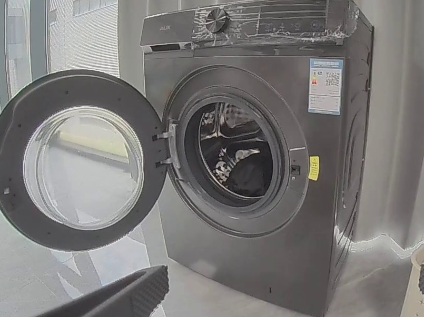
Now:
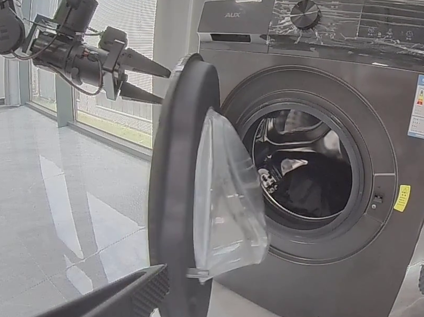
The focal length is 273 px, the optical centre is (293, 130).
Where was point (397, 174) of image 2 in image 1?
[306, 147]
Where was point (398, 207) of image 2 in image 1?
[312, 177]
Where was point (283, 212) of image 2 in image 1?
[227, 194]
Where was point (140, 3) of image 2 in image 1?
[106, 19]
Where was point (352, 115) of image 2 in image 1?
[264, 101]
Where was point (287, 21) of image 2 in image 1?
[204, 28]
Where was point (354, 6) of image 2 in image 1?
[255, 7]
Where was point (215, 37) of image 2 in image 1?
[154, 48]
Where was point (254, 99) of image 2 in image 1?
[189, 98]
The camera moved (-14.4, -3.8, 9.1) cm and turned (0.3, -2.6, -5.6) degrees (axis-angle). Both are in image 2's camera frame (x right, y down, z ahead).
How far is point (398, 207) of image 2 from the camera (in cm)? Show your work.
Same point in image 1: (312, 177)
Lens distortion: too large to triangulate
Depth by eye ≈ 49.4 cm
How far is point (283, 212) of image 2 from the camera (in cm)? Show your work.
Same point in image 1: (227, 194)
Lens distortion: small
Without the rotation = (227, 194) rotated by (-0.3, 2.6, 5.6) degrees = (234, 189)
Parallax in x = 234 - 283 = -49 px
Pixels from centre = 234 - 293 = -59 px
Depth = (focal length * move right - pixels from centre * move ahead) / parallax = (273 * (-14.4) - (-59) * 9.1) / (-49) = (-3931.2 - (-536.9)) / (-49) = -3394.3 / (-49) = 69.3 cm
